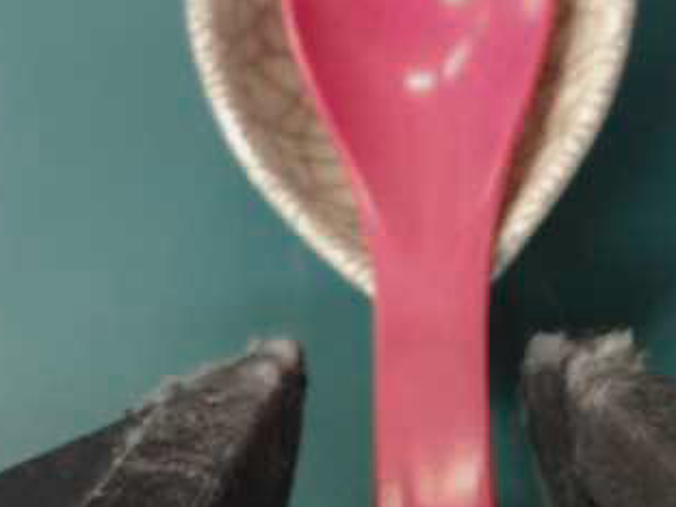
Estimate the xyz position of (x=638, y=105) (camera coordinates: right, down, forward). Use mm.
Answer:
(46, -23, 217)

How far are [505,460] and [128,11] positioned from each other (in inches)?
3.82

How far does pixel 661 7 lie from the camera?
8.84 inches

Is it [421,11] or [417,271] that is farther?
[421,11]

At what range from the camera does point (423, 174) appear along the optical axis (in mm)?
187

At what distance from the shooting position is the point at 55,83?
0.744 ft

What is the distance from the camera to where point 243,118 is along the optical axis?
19.4cm

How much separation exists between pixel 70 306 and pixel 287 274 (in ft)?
0.106

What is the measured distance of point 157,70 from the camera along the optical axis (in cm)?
22.6

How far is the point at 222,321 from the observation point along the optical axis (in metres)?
0.205

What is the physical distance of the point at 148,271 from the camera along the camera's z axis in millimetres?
210

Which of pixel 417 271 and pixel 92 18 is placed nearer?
pixel 417 271

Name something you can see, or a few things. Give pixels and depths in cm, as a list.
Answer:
- spoon (421, 111): 19.5 cm

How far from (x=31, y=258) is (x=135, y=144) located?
0.024 m

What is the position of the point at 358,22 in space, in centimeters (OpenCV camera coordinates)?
(0.3, -3.3, 20.4)

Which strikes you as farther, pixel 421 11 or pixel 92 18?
pixel 92 18

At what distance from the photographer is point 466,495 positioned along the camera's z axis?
153 millimetres
